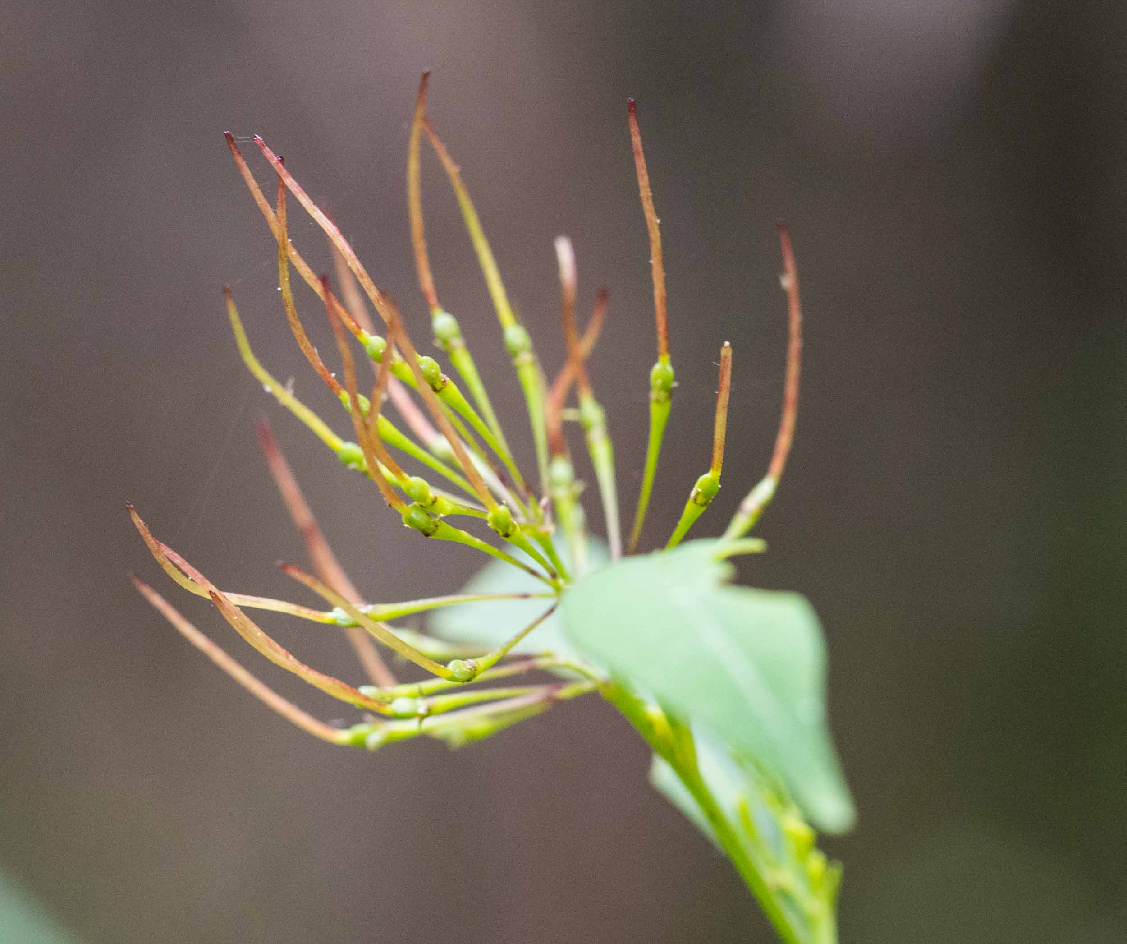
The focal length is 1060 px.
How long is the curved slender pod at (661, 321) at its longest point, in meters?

0.029 m

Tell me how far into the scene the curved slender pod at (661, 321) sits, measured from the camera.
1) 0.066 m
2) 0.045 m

1)

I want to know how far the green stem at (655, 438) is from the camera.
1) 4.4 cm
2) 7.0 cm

2)

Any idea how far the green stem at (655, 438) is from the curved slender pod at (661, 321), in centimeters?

0.8 cm

